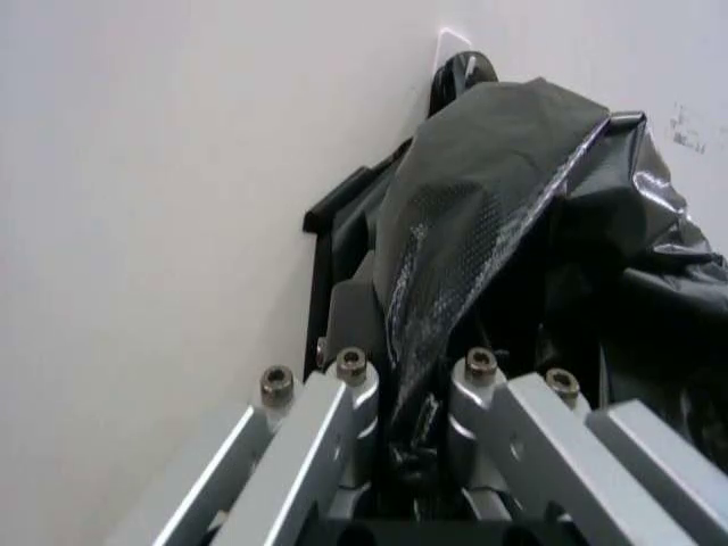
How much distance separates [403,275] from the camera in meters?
0.10

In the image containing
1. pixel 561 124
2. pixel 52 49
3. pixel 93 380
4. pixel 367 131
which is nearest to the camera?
pixel 561 124

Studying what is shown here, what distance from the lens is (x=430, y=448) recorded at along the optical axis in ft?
0.31

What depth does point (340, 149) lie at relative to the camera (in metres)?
0.40

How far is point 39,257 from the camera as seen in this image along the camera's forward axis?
29.9 centimetres

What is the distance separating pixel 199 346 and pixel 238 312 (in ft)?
0.14

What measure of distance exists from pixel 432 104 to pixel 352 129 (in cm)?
10.1

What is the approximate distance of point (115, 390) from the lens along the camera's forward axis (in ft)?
1.10

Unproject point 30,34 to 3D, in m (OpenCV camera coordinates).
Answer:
(-0.249, -0.135, 0.278)

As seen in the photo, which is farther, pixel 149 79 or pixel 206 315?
pixel 206 315

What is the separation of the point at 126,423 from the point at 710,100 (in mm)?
997

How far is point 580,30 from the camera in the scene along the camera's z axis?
0.52 metres

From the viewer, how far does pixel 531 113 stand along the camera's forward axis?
11.6 cm

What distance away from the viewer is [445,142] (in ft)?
0.38

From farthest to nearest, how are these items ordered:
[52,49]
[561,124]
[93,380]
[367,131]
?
[367,131] > [93,380] > [52,49] > [561,124]

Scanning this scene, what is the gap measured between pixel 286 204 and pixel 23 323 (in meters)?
0.23

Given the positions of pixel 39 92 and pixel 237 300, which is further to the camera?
pixel 237 300

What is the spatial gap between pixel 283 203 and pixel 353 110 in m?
0.11

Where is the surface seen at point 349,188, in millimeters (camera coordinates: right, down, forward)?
(-12, -69, 396)

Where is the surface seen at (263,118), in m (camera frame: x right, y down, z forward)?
(-0.094, -0.113, 0.358)

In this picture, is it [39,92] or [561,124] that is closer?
[561,124]

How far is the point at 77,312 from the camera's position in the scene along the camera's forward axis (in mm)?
316

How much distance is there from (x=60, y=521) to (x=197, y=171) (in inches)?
10.60
